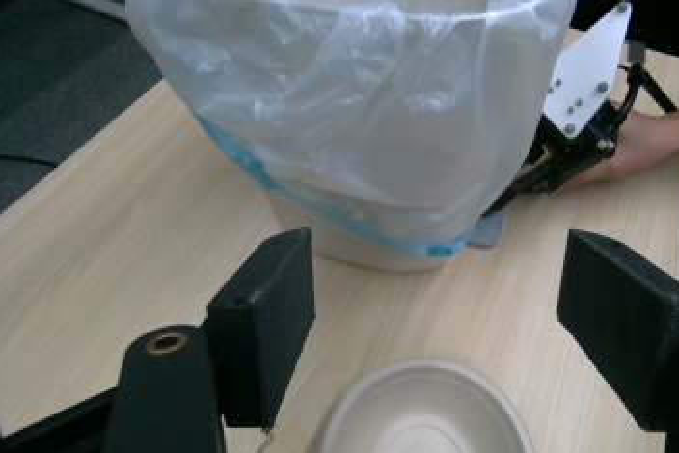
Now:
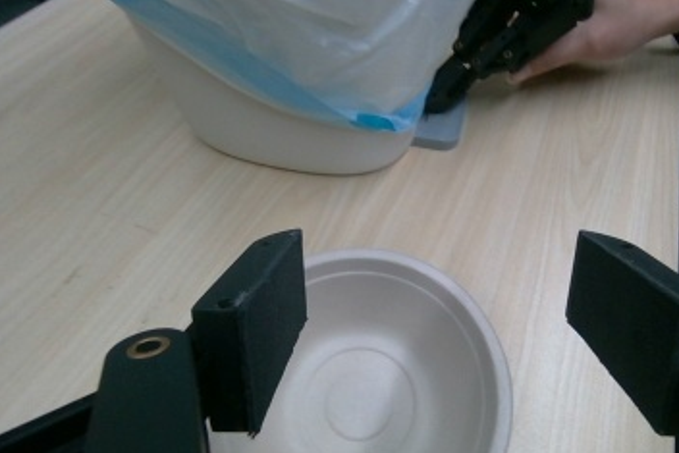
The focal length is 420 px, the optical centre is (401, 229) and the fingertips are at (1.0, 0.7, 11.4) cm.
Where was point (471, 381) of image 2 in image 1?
out of view
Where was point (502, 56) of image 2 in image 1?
[539, 186]
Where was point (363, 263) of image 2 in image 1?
[419, 369]
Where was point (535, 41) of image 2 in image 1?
[566, 175]
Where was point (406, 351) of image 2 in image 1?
[453, 427]
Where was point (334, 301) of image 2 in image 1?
[403, 394]
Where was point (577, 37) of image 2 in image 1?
[601, 166]
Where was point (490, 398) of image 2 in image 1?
out of view
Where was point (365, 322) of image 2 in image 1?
[424, 406]
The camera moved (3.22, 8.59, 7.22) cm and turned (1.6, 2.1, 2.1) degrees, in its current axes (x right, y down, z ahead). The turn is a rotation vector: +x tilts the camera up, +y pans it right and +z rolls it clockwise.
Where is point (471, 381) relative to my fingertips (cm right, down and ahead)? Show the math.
Match in image 1: out of view, so can't triangulate
Estimated depth ~ 19.3 cm
Right of the camera = (x - centre x) * depth / focal length = (471 - 401) * 19.3 / 420 = 3.2 cm
Down from the camera = (y - centre y) * depth / focal length = (381 - 229) * 19.3 / 420 = 7.0 cm
From the fingertips = (right, down, depth) - fingertips = (3.2, 7.0, 19.3) - (1.0, 0.7, 11.4) = (2.2, 6.3, 7.9) cm
Is that point where the fingertips would close? no
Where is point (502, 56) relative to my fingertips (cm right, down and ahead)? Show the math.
Match in image 1: (539, 186)
Lens distortion: small
With the camera's turn undone = (539, 186) rotated by (-1.6, -2.1, -2.1) degrees = (520, 194)
Disparity in y = 194 - 56 = 138 px
Pixels from centre = 194 - 229 = -35 px
Depth = (focal length * move down - pixels from centre * move ahead) / disparity = (420 * 8.59 - (-35) * 7.22) / 138 = (3607.8 - (-252.7)) / 138 = 3860.5 / 138 = 28.0 cm
Right of the camera = (x - centre x) * depth / focal length = (502 - 401) * 28.0 / 420 = 6.7 cm
Down from the camera = (y - centre y) * depth / focal length = (56 - 229) * 28.0 / 420 = -11.5 cm
From the fingertips = (right, down, depth) - fingertips = (6.7, -11.5, 28.0) - (1.0, 0.7, 11.4) = (5.7, -12.2, 16.6) cm
Is that point where the fingertips would close? no
